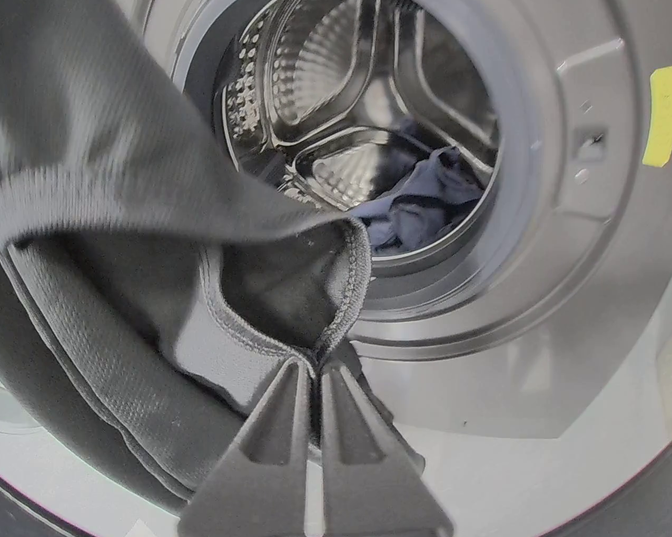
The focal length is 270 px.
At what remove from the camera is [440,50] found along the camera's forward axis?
0.311 m

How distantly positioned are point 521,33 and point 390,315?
248 millimetres

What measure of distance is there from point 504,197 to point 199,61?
0.860ft

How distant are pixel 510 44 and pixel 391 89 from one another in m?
0.318

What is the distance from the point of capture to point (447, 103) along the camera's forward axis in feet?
1.172

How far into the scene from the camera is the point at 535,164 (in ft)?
0.453

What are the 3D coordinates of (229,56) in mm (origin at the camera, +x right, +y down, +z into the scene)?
(-100, -199, 197)

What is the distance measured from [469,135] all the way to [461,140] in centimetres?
1.5

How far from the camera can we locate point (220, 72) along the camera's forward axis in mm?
210

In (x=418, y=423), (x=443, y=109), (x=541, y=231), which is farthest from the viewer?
(x=418, y=423)

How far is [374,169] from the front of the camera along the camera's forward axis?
0.512 metres

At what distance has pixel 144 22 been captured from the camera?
5.90 inches

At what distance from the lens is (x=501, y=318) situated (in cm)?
22.8

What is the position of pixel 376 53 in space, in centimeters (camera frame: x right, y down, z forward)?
(7.2, -32.7, 34.0)

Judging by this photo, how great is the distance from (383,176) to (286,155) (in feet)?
0.692

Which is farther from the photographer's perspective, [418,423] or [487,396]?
[418,423]

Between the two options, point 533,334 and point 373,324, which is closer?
point 533,334

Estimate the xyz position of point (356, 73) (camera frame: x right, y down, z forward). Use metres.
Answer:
(0.040, -0.310, 0.368)

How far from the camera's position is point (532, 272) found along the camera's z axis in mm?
188

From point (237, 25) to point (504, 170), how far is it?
0.232 meters

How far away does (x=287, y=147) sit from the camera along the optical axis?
52.9cm

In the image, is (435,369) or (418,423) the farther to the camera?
(418,423)

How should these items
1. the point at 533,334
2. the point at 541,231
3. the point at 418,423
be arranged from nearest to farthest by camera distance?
the point at 541,231
the point at 533,334
the point at 418,423
